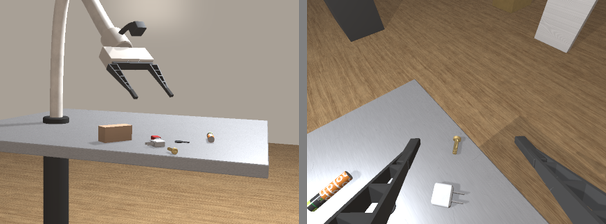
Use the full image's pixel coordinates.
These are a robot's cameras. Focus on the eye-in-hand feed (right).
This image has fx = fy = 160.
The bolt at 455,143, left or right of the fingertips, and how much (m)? 0.011 metres left
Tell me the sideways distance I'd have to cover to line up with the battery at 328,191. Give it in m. 0.210 metres left
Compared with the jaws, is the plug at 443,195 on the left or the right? Left
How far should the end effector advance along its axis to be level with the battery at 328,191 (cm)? Roughly 5.2 centimetres
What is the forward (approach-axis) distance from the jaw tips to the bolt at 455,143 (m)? Roughly 0.115 metres
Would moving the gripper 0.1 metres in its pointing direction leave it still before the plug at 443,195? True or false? False
